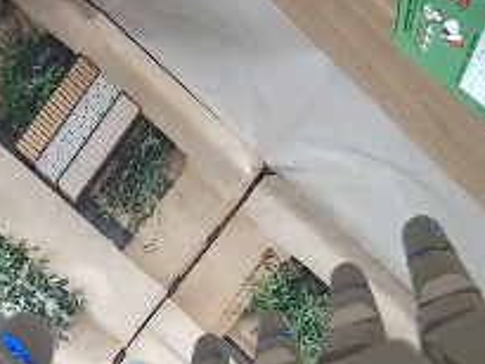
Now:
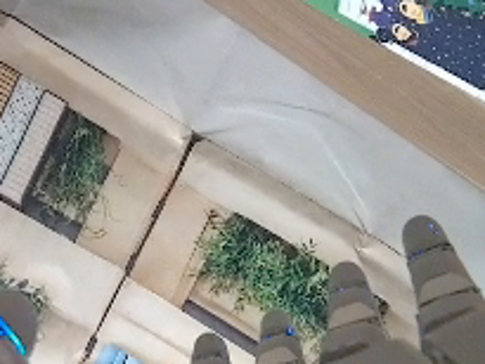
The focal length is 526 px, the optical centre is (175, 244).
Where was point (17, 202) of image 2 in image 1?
[73, 198]
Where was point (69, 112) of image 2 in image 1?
[142, 118]
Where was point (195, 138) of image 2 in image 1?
[265, 170]
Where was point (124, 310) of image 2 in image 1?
[159, 331]
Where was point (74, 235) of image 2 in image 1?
[123, 243]
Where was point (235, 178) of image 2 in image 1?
[299, 221]
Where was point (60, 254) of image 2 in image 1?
[105, 259]
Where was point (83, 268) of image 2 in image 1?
[126, 279]
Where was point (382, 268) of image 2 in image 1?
hidden
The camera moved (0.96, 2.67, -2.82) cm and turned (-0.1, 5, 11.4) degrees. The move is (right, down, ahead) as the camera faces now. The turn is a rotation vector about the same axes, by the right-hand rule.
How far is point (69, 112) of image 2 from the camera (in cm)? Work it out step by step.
Match in image 1: (142, 118)
Lens distortion: small, but non-square pixels can throw off triangulation
Depth by eye ≈ 62.0 cm
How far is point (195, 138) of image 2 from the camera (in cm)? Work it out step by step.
Match in image 1: (265, 170)
Lens distortion: small, but non-square pixels can throw off triangulation
Depth by eye ≈ 63.3 cm
